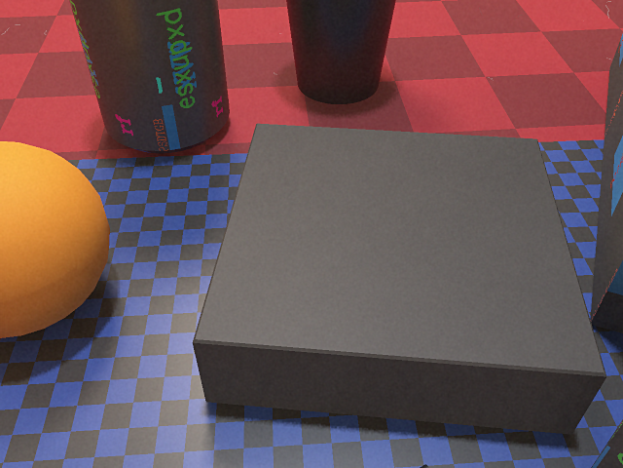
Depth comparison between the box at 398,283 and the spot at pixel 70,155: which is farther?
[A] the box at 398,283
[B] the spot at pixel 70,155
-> B
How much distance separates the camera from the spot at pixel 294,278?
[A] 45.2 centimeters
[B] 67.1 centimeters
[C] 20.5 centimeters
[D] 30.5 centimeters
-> C
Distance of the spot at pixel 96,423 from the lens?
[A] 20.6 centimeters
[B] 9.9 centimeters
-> A
